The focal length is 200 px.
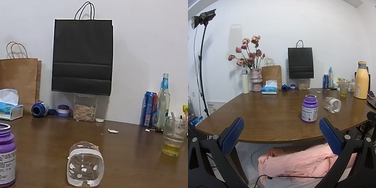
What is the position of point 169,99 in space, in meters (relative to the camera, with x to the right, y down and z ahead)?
(0.366, 0.011, 0.938)

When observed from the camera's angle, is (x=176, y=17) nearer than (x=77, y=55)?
No

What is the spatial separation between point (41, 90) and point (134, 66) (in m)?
0.466

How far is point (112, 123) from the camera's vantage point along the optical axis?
90.8 cm

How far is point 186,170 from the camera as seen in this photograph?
1.550 ft

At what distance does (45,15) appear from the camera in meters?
0.932

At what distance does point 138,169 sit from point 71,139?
23.4cm

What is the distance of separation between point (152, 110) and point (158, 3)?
53.3 centimetres

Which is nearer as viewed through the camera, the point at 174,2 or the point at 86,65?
the point at 86,65

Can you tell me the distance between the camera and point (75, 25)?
0.835 meters

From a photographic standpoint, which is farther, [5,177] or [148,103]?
[148,103]

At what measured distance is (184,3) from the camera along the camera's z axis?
94.1cm

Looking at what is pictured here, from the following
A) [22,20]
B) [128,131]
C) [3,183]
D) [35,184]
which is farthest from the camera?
[22,20]

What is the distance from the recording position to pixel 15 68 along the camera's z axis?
0.903 meters

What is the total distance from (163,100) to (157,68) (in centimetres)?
15.1

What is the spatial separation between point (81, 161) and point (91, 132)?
374 mm

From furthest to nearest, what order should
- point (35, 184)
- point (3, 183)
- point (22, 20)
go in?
point (22, 20) → point (35, 184) → point (3, 183)

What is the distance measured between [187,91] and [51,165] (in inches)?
32.74

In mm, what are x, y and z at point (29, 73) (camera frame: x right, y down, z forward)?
(-289, -97, 903)

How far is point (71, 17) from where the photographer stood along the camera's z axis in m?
0.937

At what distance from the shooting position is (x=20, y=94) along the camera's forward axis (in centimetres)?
89.3

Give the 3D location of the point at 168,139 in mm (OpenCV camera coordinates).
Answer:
(230, 122, 583)

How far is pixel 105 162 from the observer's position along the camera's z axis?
0.456 m
